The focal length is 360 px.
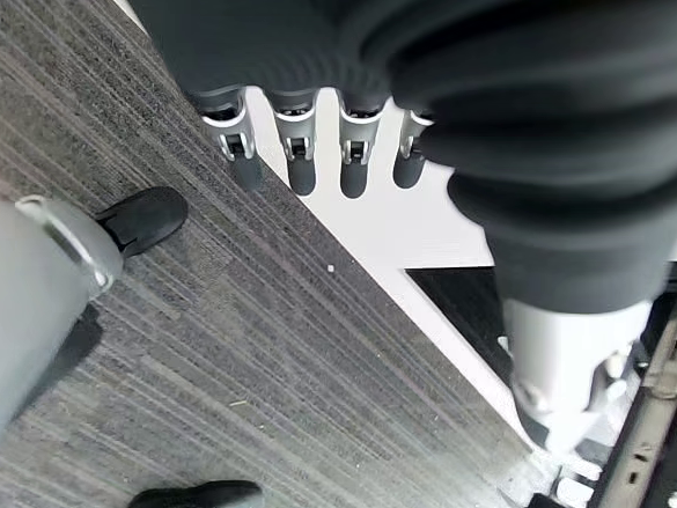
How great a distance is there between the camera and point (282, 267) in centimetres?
59.9

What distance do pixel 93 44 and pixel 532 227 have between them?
61.9cm

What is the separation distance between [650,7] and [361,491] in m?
0.78

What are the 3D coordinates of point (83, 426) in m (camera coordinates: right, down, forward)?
(-0.353, 0.240, 0.507)

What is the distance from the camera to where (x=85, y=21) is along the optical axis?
49.5 cm

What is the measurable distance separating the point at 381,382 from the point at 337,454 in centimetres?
14.9

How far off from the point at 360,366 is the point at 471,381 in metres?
0.28

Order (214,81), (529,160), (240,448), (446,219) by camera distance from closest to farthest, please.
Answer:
(529,160) < (214,81) < (446,219) < (240,448)

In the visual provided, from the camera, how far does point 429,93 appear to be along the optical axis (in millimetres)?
62

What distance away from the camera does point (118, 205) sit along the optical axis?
49.7 cm

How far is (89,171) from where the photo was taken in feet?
1.63

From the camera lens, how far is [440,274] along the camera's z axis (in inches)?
21.31

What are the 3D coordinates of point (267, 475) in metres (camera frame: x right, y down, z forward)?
(-0.118, 0.371, 0.592)

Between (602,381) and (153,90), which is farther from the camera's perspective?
(153,90)

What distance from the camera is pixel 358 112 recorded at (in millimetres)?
139

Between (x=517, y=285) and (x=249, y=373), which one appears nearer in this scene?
(x=517, y=285)

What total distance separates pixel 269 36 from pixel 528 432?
10.2 cm

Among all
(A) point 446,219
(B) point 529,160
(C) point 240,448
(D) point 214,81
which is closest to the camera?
(B) point 529,160

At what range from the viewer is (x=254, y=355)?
58.4cm

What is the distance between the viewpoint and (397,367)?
0.69 meters

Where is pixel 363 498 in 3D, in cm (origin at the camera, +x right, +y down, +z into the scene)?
(4.8, 46.3, 65.8)

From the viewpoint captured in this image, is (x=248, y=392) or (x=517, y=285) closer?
(x=517, y=285)

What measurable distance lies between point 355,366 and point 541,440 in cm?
59.5
